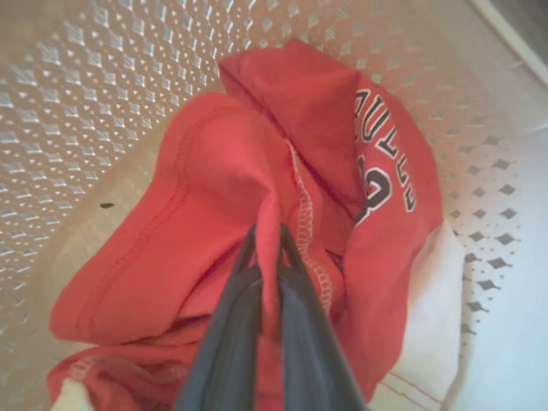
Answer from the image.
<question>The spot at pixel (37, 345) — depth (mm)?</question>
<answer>178 millimeters.</answer>
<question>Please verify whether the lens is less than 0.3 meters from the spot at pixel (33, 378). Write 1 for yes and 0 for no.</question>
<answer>1</answer>
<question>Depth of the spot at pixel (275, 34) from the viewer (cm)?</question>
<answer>Maybe 15.3 centimeters.</answer>
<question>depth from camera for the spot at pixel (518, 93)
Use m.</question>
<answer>The spot at pixel (518, 93) sits about 0.109 meters away.</answer>
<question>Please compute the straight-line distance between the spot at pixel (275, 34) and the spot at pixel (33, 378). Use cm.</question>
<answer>Roughly 24.8 centimeters in a straight line.</answer>
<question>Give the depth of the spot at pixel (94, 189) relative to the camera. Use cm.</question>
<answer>18.1 centimeters.</answer>
